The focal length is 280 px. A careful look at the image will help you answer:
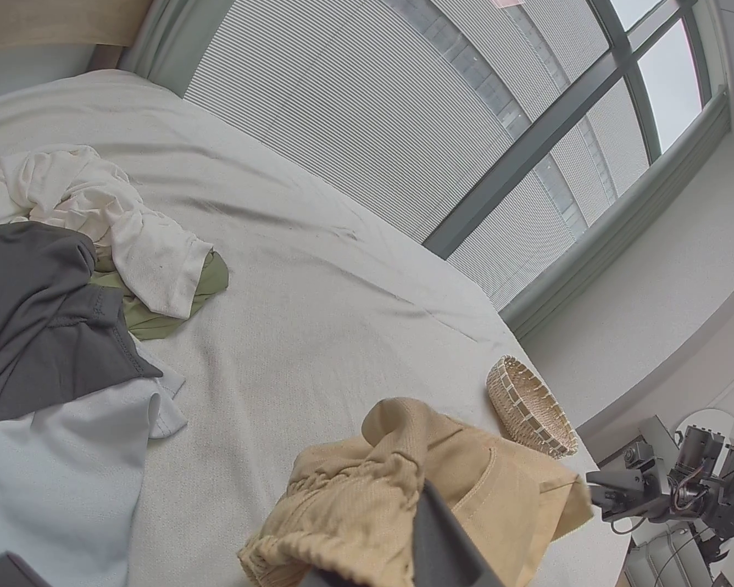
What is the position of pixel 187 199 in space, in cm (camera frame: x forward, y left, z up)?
(40.8, 28.3, 15.4)

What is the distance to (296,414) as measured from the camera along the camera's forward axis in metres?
0.27

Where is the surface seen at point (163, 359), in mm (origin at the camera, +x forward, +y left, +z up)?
(221, 182, -53)

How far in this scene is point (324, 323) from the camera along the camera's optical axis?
405 mm

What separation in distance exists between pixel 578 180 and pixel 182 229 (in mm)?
1846

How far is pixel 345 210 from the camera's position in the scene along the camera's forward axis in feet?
3.05

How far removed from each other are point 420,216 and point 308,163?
61.0cm

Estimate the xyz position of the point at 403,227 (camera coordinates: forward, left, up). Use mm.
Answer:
(1456, -185, 344)

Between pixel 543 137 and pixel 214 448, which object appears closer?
pixel 214 448

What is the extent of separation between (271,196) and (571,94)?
1569 mm

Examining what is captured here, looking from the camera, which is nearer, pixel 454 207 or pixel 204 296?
pixel 204 296

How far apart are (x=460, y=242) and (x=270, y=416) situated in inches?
54.49

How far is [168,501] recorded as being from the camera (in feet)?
0.47

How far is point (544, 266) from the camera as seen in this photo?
66.20 inches

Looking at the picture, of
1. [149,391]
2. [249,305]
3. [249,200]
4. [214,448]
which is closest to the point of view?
[149,391]

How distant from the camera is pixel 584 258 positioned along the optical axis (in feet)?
5.06

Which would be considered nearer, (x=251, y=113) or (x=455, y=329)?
(x=455, y=329)

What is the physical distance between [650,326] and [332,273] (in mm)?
2043

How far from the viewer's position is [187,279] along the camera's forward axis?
0.27 meters

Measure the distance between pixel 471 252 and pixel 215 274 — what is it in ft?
4.68

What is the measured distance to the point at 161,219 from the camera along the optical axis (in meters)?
0.28

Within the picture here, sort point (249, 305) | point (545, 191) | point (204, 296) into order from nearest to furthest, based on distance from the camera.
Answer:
point (204, 296) < point (249, 305) < point (545, 191)

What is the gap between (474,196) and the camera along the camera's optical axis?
4.551 ft
